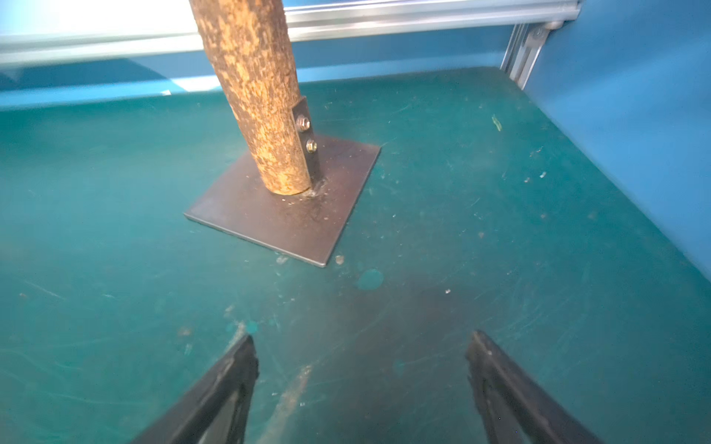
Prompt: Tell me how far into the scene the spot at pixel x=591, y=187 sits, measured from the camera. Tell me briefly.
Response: It's 0.244 m away.

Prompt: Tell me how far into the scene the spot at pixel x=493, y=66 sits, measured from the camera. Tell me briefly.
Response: It's 0.429 m away.

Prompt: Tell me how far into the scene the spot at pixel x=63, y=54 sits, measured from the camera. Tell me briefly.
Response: It's 0.326 m away.

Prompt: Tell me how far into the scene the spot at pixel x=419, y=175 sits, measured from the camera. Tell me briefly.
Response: It's 0.260 m away.

